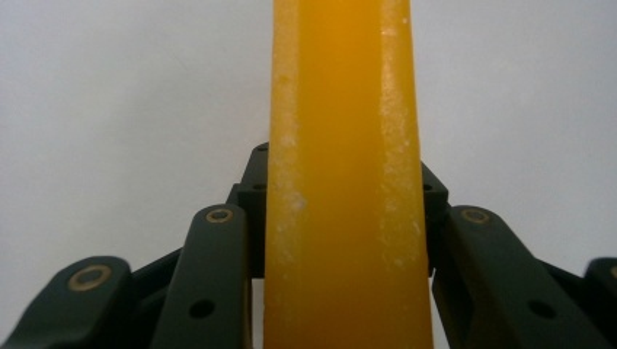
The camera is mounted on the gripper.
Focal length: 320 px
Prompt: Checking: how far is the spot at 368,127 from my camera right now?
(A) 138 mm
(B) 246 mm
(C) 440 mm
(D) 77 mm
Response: (D) 77 mm

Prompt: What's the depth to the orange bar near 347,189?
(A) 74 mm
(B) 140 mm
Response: (A) 74 mm

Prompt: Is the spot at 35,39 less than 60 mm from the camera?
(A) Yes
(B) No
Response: (B) No

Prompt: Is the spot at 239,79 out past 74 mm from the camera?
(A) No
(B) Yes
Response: (B) Yes

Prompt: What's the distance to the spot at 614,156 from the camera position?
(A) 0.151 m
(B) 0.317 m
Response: (A) 0.151 m

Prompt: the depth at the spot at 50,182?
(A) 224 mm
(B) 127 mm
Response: (B) 127 mm

